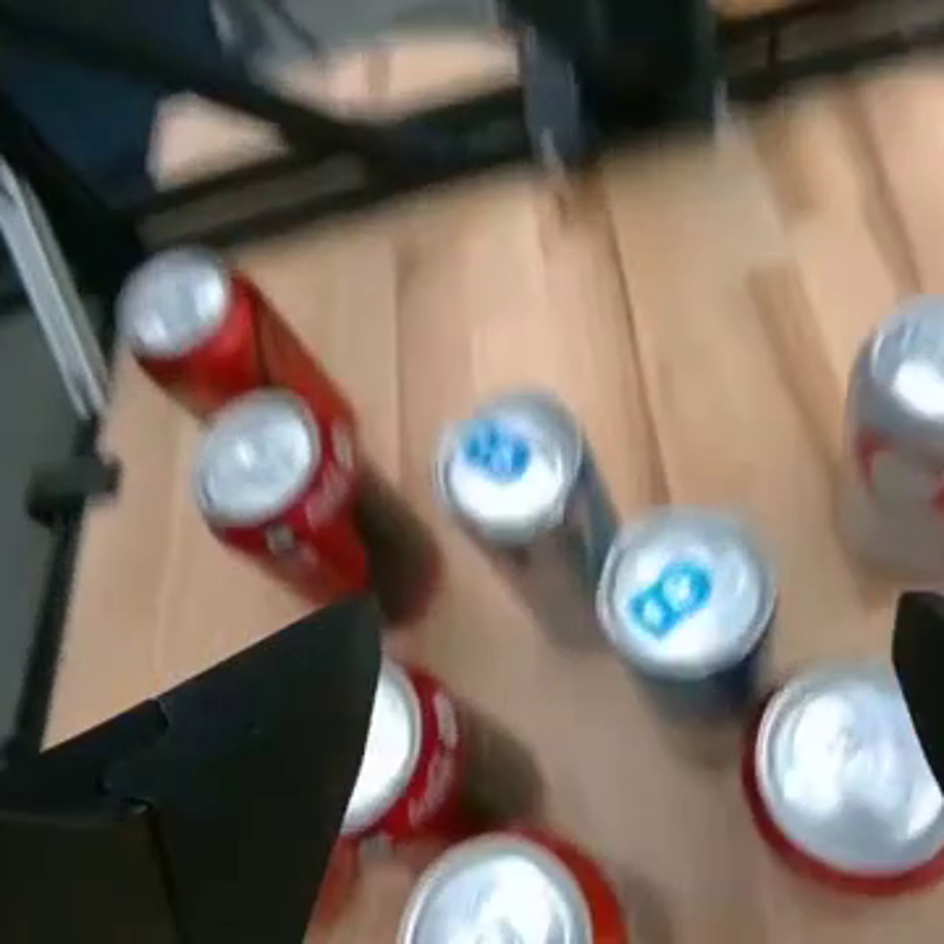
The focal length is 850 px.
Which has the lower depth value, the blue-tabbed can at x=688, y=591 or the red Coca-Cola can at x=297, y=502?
the blue-tabbed can

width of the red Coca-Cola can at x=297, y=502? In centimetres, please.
5.7 cm

